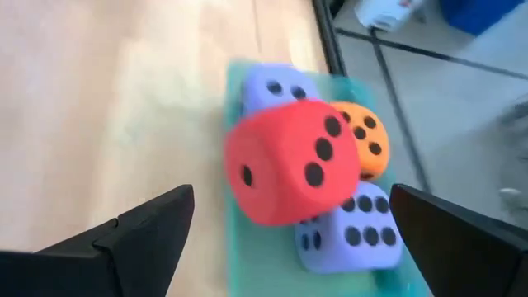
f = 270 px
> If you want to line up with the orange die located at column 367, row 143, is it a left or a right move?
Right.
> With depth held fixed, what translation aligns the gripper with the teal tray located at column 248, row 248? Roughly is fine. Spell it out.
Left three centimetres / down thirteen centimetres.
> How far in the gripper's pointing direction does the teal tray located at column 248, row 248 lie beyond the fingertips? Roughly is fine. Spell it out.
Thirteen centimetres.
> Tell me the gap between the fingertips and the red die located at column 293, row 161. Roughly is fine. Spell it out.
Six centimetres.
> How far should I advance the hand so its fingertips are level with the orange die located at column 367, row 143? Roughly is fine. Spell it out.
Seventeen centimetres.
